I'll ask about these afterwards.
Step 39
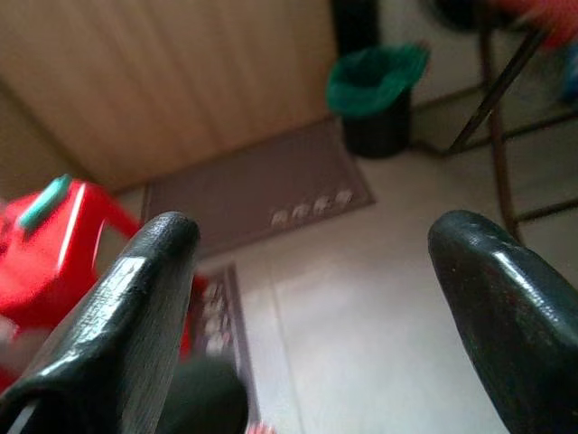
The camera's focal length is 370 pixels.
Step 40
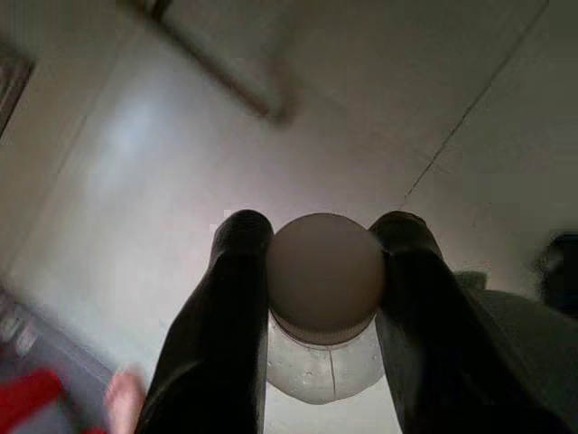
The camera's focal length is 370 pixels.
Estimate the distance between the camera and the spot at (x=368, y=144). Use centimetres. 59.2
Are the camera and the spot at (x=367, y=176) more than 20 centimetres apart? yes
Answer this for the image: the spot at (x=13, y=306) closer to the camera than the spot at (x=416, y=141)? no
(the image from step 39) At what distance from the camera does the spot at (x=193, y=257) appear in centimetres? 9.8
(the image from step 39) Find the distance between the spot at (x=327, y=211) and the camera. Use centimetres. 113.5
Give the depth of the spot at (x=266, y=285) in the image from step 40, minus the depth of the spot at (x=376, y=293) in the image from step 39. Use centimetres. -82.1
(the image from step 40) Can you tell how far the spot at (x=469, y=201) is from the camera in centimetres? 56.1
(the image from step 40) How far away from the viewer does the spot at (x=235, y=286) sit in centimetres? 6.7
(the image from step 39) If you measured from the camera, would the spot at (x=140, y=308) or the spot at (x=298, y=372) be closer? spot at (x=140, y=308)
